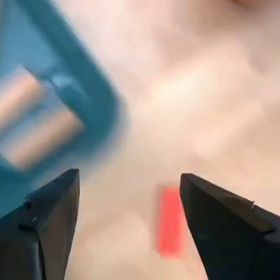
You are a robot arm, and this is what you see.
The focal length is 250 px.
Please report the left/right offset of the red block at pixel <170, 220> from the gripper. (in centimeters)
About 5.5 cm right, I think.
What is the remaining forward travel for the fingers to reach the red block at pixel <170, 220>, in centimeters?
14.1 cm more.
